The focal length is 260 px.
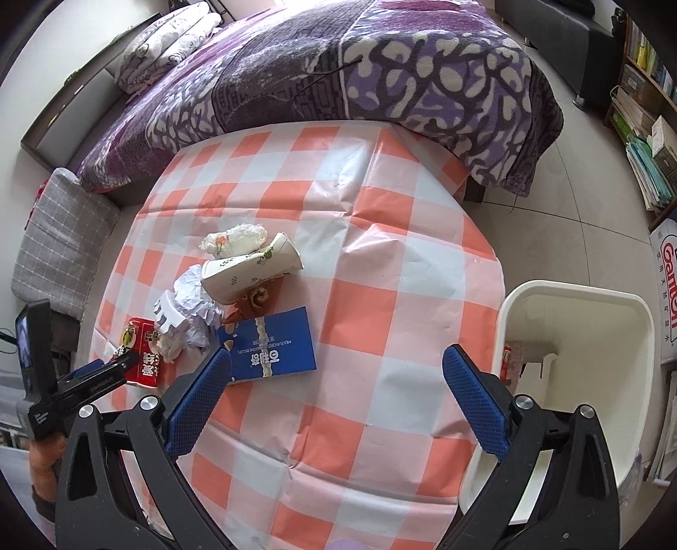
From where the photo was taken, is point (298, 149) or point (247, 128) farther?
point (247, 128)

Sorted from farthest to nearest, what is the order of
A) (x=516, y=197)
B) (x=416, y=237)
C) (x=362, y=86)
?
(x=516, y=197) > (x=362, y=86) > (x=416, y=237)

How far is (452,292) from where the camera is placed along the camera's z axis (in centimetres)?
20.1

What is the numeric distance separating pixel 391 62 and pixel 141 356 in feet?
1.605

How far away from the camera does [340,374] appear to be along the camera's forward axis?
20.2 centimetres

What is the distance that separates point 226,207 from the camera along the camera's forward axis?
301 millimetres

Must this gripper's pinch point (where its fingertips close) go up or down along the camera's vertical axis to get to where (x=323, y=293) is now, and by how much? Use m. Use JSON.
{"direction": "up", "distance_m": 0.022}

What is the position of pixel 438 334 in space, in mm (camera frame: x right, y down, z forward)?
(78, 46, 192)

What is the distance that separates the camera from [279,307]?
239 mm

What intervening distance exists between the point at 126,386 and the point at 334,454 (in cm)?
32.8

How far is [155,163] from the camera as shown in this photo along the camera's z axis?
21.92 inches

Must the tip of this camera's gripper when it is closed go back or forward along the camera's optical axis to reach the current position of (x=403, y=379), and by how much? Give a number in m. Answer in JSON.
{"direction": "forward", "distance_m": 0.057}

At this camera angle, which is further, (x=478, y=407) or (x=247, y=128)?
(x=247, y=128)

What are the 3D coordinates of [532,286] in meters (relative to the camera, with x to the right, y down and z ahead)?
(0.166, 0.009, 0.179)

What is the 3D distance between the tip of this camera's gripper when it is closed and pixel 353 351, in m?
0.081

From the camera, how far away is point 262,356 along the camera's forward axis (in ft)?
0.689

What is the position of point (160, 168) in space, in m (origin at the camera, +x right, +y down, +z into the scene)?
(-0.507, -0.308, 0.571)

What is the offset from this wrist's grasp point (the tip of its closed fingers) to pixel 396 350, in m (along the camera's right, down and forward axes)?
(0.044, 0.021, 0.067)

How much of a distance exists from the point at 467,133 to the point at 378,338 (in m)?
0.294

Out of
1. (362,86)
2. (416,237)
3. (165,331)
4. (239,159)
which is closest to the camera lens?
(165,331)

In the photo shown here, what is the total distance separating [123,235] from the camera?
927 mm

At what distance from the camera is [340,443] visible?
181mm

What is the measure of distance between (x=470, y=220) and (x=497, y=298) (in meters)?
0.100

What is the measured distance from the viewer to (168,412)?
6.3cm

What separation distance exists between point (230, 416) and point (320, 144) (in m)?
0.333

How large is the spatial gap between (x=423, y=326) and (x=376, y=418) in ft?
0.271

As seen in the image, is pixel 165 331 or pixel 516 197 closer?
pixel 165 331
